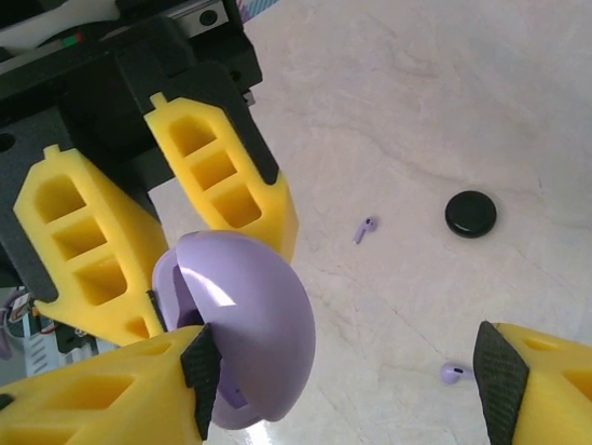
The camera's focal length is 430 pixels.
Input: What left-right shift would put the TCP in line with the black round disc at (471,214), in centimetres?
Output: 12.6 centimeters to the right
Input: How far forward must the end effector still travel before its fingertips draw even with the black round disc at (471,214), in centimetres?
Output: 29.2 centimeters
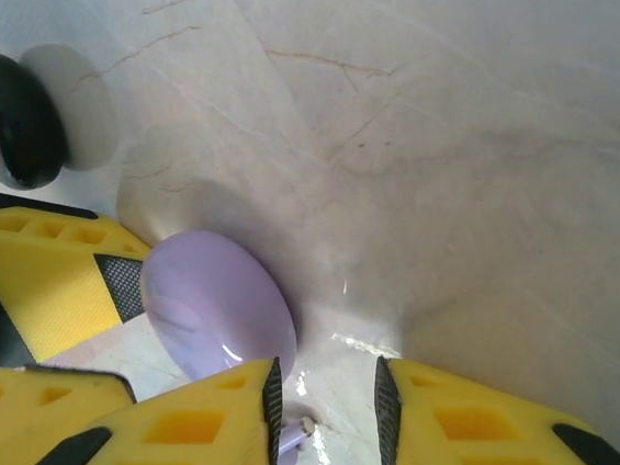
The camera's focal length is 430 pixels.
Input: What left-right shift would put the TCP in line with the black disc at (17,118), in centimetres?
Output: 10.3 centimeters to the left
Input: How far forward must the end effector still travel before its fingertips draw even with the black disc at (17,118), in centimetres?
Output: 7.3 centimeters
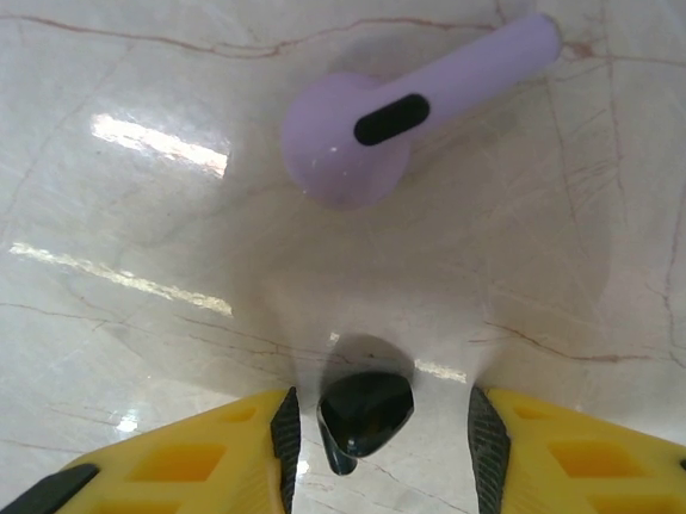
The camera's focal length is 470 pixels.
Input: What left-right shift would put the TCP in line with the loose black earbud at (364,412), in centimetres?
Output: 0.4 centimeters to the left
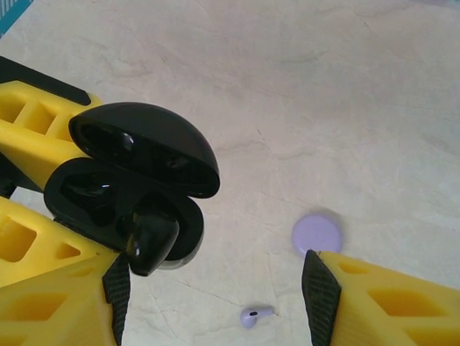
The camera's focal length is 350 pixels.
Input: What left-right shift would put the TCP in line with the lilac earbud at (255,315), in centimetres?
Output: 4.2 centimeters to the right
